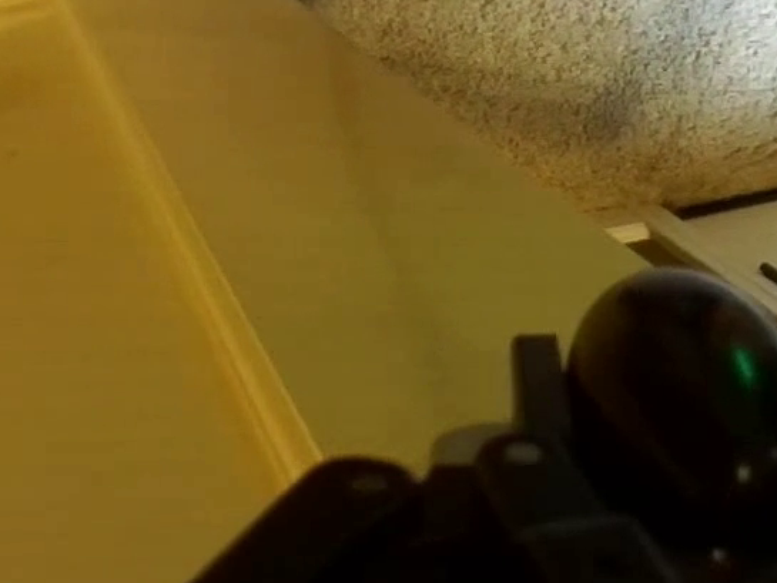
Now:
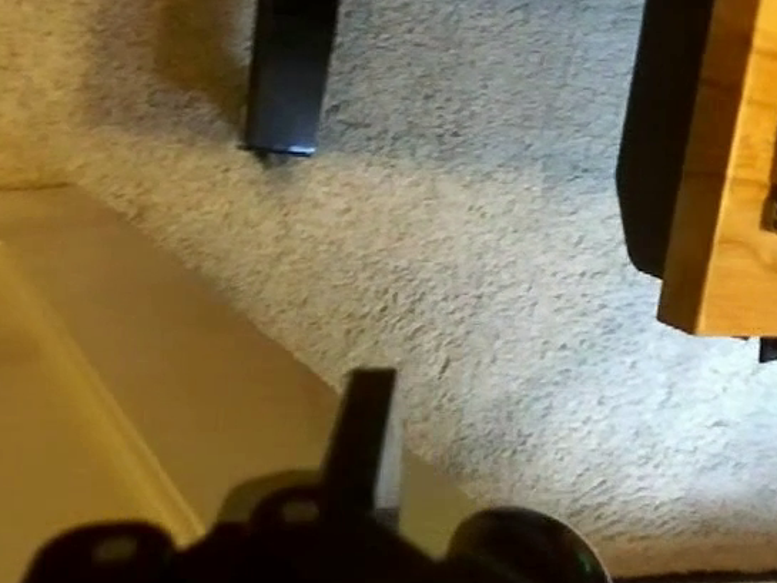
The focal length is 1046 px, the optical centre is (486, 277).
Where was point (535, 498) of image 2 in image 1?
[729, 107]
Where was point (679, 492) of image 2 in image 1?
out of view
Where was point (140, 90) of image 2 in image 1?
out of view
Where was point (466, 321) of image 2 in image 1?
out of view
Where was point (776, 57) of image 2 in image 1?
out of view
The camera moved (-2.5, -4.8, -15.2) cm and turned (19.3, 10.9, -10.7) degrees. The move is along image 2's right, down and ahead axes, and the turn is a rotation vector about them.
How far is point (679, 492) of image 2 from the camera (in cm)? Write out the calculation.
Same point in image 1: out of view, so can't triangulate
Depth by eye ≈ 161.9 cm
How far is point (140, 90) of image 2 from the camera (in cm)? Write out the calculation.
Same point in image 1: out of view, so can't triangulate
Depth by eye ≈ 109.2 cm
